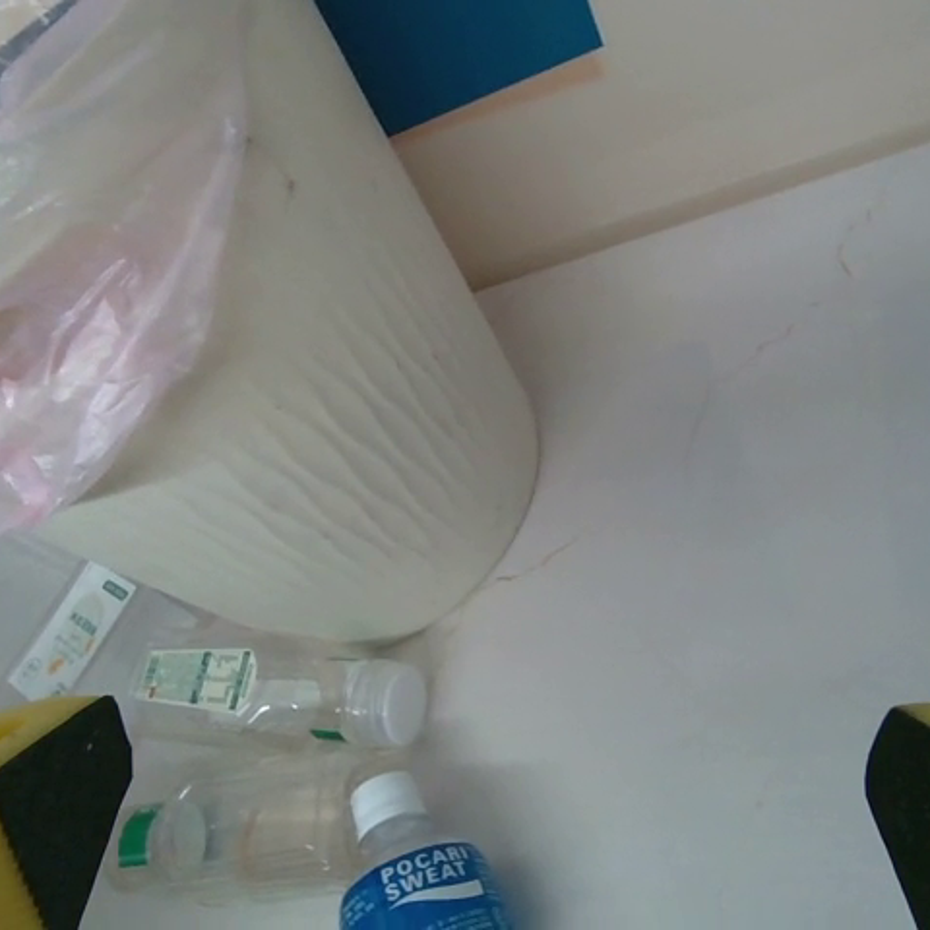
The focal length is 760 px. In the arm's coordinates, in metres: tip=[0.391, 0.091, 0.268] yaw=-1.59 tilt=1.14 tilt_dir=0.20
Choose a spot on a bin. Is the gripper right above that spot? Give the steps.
Bin: pixel (299, 388)
Spot straight below the gripper: (777, 918)
Offset right in the image ≈ -0.106 m
Offset up in the image ≈ 0.149 m
Image right, in the arm's axes = (cos(yaw), sin(yaw)) = (cos(-1.59), sin(-1.59)) = (-0.019, -1.000)
Image up, in the arm's axes = (-sin(yaw), cos(yaw)) = (1.000, -0.019)
Move = offset right × image right + offset up × image up = -0.106 × (-0.019, -1.000) + 0.149 × (1.000, -0.019) = (0.151, 0.103) m
Target = tip + move = (0.391, 0.091) + (0.151, 0.103) = (0.542, 0.194) m
Length of the move = √(0.151² + 0.103²) = 0.183 m
Lined up (within 0.02 m)? 0.183 ≥ 0.02, so no
